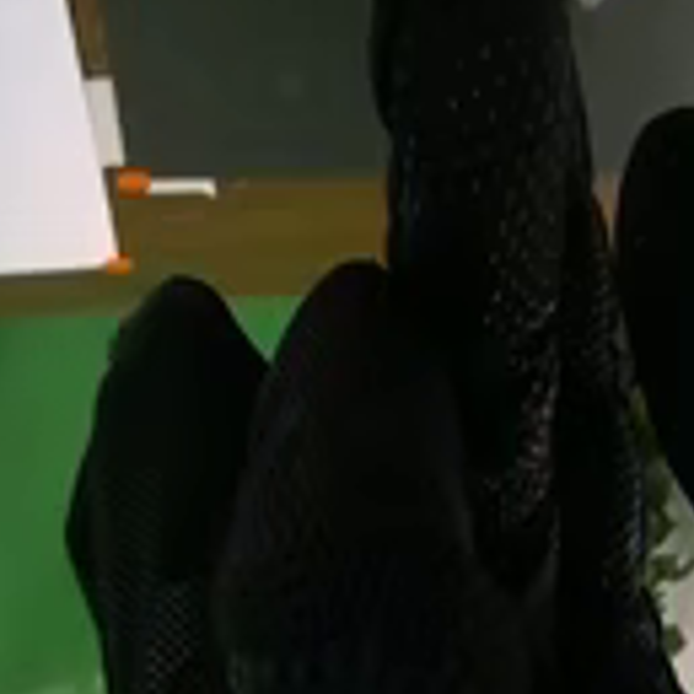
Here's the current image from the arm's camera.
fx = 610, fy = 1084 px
depth reading for the spot at (260, 67): 19.0 centimetres.
straight-line distance the spot at (223, 250) to the spot at (110, 34): 12.9 centimetres.
which farther the spot at (110, 34) or the spot at (121, 180): The spot at (121, 180).
farther item, the spot at (234, 121) vs the spot at (223, 250): The spot at (223, 250).
Euclidean distance the spot at (234, 121) to the spot at (266, 78): 2.1 centimetres.
Euclidean the spot at (282, 137)–the spot at (260, 67): 3.4 centimetres.
the spot at (282, 137) depth value: 22.3 centimetres.
